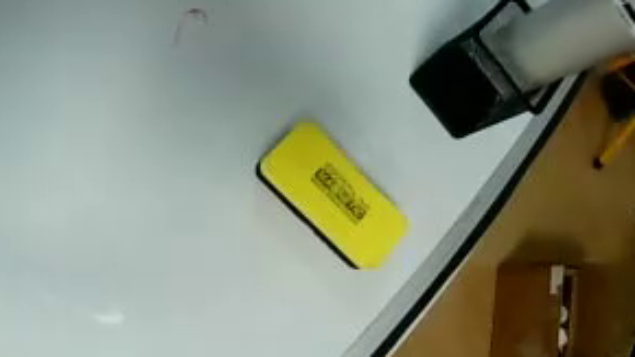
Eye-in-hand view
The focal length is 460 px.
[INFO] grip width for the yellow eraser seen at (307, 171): 5.3 centimeters
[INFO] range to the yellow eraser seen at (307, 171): 31.3 centimeters
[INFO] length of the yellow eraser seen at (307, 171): 10.7 centimeters
